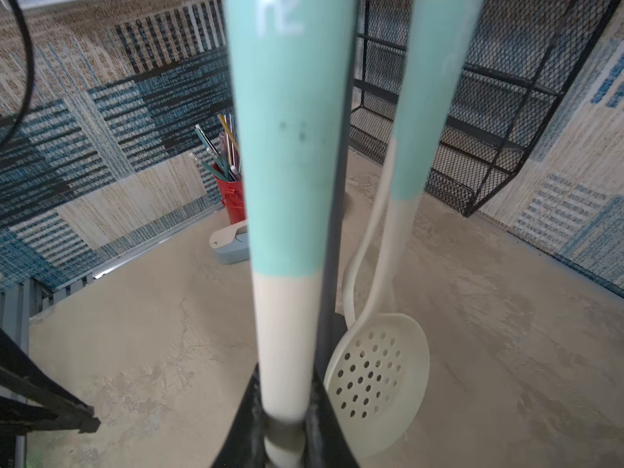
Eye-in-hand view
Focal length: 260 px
Q1. Less than 68 centimetres between the lens and pixel (151, 131)?
A1. Yes.

Q2. Between pixel (46, 352) and pixel (417, 198), which is at greater depth?
A2. Pixel (46, 352).

Q3. How much further from the lens than pixel (185, 438) is pixel (499, 31) (cm)? A rough figure will do.
A3. ~8 centimetres.

Q4. I'd like the distance from the camera to pixel (103, 378). (Unit: cm) A rough figure will do.
A4. ~34 centimetres.

Q5. Can you tell how far pixel (105, 404) is from the camera (cm)? A rough figure will do.
A5. ~32 centimetres.

Q6. How far is it from pixel (46, 352) over to pixel (417, 198) (cm)? A rough figure will do.
A6. ~55 centimetres.

Q7. Pixel (105, 404) to pixel (185, 438), how far (cm)? A rough figure will do.
A7. ~13 centimetres.

